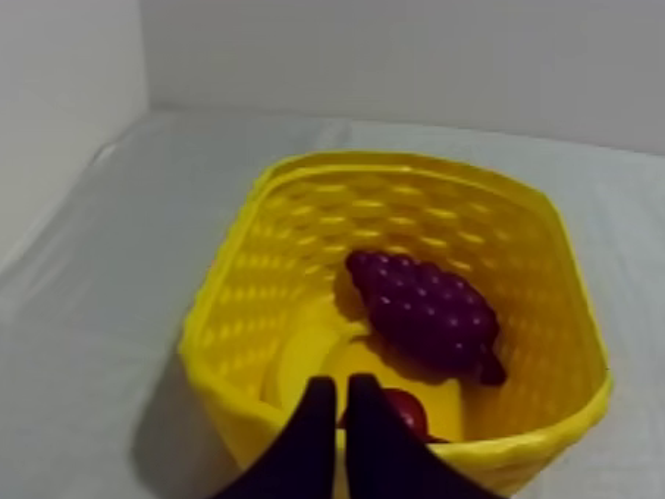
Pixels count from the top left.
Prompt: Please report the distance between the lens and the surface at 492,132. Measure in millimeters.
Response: roughly 675 mm

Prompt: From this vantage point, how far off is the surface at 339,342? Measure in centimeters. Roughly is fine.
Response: roughly 38 cm

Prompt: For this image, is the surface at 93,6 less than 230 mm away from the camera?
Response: no

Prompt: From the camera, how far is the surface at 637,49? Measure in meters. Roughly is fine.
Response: roughly 0.59 m

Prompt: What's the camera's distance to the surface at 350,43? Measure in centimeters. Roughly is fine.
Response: roughly 66 cm

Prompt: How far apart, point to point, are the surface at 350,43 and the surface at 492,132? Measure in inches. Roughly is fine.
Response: roughly 8 in

